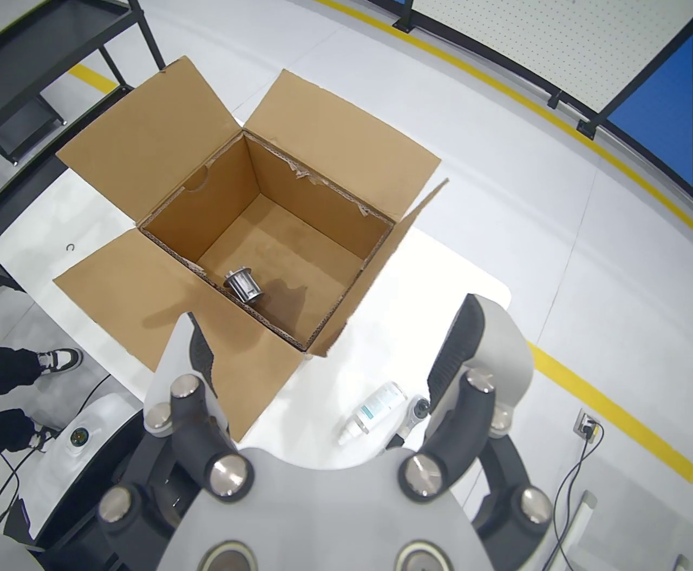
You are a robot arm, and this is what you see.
[request] Now find how far the small metal hub near (243, 284) is from the box near (347, 136).
[reply] 1.0 ft
[request] The small metal hub near (243, 284): less than 3 ft from camera? (yes/no)
[reply] yes
[request] How far is the spot at (371, 54) to the spot at (513, 101)?
[reply] 3.5 ft
[request] Measure the spot at (592, 241) to the spot at (119, 43), straight line.
[reply] 10.4 ft
[request] Along the viewing direction, how far away is the spot at (592, 241)?
[reply] 4.7 ft
[request] How much more distant from the viewpoint is the spot at (371, 54) than the spot at (218, 261)?
[reply] 4.0 ft
